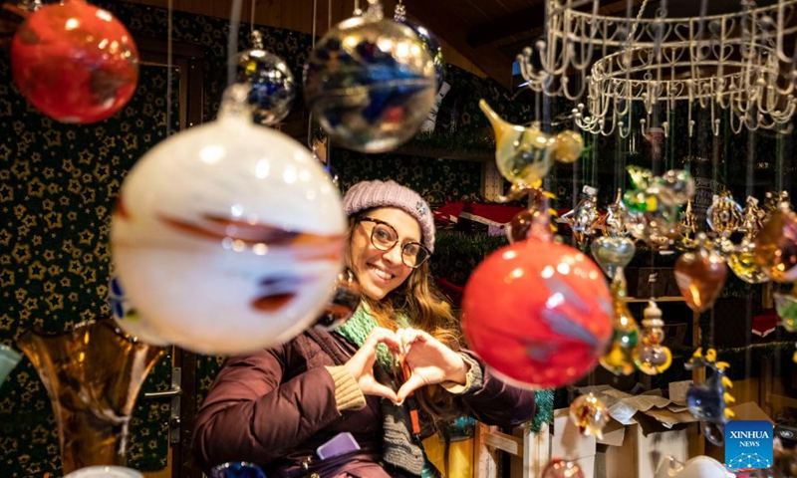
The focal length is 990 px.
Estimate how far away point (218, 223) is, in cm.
70.6
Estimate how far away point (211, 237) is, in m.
0.70
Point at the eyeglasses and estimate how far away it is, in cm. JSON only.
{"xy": [392, 239], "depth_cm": 154.8}
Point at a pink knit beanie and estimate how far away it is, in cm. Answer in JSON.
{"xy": [391, 199], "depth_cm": 158.5}
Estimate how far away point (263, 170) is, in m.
0.72
